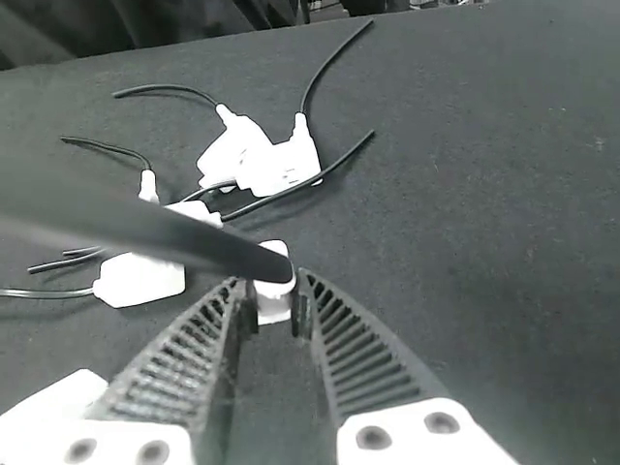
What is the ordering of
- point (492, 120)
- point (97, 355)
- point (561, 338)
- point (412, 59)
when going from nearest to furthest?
point (561, 338) < point (97, 355) < point (492, 120) < point (412, 59)

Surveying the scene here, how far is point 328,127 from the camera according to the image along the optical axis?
32.4 centimetres

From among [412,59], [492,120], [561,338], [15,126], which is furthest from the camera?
[15,126]

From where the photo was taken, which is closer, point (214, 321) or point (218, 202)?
point (214, 321)

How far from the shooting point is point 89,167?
0.352 meters

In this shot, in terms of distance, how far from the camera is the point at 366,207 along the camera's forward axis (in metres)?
0.283

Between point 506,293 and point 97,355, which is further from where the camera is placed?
point 97,355

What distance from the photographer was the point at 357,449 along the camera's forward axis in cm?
7.3

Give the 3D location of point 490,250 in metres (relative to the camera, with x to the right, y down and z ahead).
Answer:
(0.106, 0.014, 0.252)

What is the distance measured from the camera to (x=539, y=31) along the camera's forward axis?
13.04 inches

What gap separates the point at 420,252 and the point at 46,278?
251 millimetres

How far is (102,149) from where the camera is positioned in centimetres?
36.0

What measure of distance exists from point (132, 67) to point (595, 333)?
0.409m

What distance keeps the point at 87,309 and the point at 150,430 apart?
240 mm

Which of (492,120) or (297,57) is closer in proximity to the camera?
(492,120)

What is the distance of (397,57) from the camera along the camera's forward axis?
34.6 cm

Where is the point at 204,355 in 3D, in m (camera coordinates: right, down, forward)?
(-0.022, 0.028, 0.096)

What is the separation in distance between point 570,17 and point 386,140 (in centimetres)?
17.6

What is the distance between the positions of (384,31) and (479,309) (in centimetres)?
24.3

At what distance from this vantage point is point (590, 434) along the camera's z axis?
19.9 cm

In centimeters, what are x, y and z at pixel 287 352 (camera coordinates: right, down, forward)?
(-1.0, 7.0, 24.5)

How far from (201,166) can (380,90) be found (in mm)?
144

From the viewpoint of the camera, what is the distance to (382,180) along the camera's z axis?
0.954ft
